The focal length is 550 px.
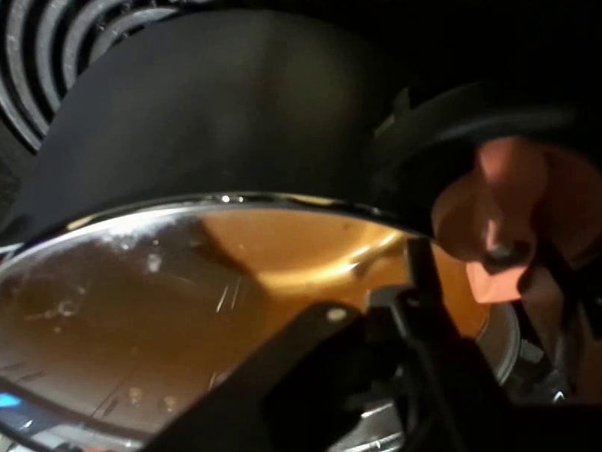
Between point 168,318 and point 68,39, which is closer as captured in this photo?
point 68,39

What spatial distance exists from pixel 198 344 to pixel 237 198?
0.590ft

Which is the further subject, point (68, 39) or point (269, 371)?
point (68, 39)

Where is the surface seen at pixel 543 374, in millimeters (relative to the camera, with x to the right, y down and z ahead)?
(102, 62, 222)

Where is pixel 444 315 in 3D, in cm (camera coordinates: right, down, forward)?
(3.2, 2.0, 12.0)

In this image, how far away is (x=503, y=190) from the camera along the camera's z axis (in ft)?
0.456

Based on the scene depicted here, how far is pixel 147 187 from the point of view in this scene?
0.166 meters

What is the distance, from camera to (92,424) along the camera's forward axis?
0.887 feet

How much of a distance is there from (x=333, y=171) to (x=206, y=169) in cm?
3.7

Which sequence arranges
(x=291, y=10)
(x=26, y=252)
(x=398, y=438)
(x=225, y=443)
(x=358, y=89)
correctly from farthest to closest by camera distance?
(x=398, y=438), (x=291, y=10), (x=358, y=89), (x=26, y=252), (x=225, y=443)

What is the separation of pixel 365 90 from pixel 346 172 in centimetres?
5.4

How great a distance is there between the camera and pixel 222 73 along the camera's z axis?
0.204 meters

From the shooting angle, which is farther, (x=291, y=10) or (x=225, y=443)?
(x=291, y=10)

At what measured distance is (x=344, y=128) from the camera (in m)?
0.184

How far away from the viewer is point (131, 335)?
29.0cm

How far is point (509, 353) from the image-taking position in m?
0.214

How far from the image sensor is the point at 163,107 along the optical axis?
19.6cm

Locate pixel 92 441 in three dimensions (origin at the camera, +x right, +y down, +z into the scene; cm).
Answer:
(-9.4, 9.9, 27.0)

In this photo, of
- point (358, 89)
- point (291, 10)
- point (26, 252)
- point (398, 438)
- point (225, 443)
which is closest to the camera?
point (225, 443)

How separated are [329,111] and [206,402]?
0.119 meters

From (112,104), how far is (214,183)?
0.241 ft

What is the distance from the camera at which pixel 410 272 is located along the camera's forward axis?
0.468 feet

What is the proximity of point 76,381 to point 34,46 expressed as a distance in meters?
0.160
